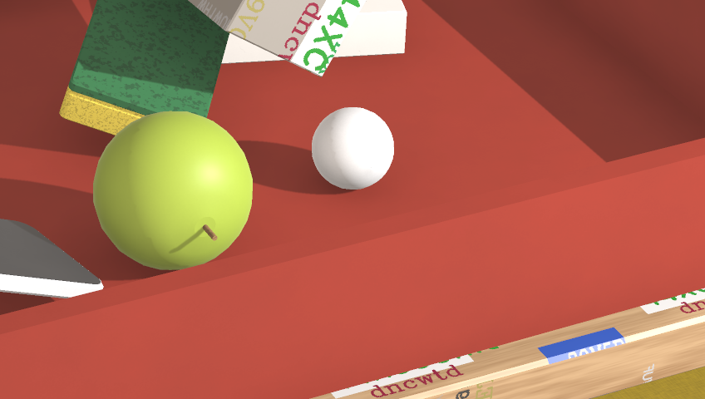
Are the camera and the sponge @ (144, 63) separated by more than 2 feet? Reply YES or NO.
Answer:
YES.
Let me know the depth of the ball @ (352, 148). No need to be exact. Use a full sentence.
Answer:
The distance between the lens and the ball @ (352, 148) is 4 feet.
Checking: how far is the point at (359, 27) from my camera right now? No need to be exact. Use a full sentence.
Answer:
By my estimate, the point at (359, 27) is 5 feet from the camera.
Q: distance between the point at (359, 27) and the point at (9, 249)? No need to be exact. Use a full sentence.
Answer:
The Euclidean distance from the point at (359, 27) to the point at (9, 249) measures 1 foot.
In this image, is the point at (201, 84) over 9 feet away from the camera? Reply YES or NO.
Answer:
NO.
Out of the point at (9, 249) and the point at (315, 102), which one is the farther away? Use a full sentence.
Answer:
As for the point at (9, 249) and the point at (315, 102), the farther away is the point at (315, 102).
